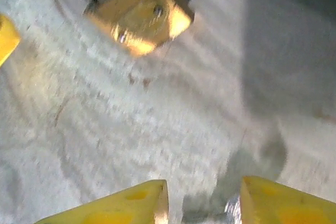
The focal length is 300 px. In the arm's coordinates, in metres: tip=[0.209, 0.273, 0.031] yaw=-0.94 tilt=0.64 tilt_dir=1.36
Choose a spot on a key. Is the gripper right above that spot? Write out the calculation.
Key: at (232, 209)
Going straight down, the gripper lands at: (225, 176)
Error right in the picture ≈ 0.003 m
Error up in the picture ≈ -0.012 m
Picture right, in the arm's axes = (cos(yaw), sin(yaw)) = (cos(-0.94), sin(-0.94)) = (0.590, -0.808)
Picture up, in the arm's axes = (-sin(yaw), cos(yaw)) = (0.808, 0.590)
Move = error right × picture right + error up × picture up = 0.003 × (0.590, -0.808) + (-0.012) × (0.808, 0.590) = (-0.008, -0.010) m
New position = tip + move = (0.209, 0.273) + (-0.008, -0.010) = (0.201, 0.263) m
Length of the move = √((-0.008)² + (-0.010)²) = 0.013 m
Lined up (within 0.02 m)? 0.013 < 0.02, so yes
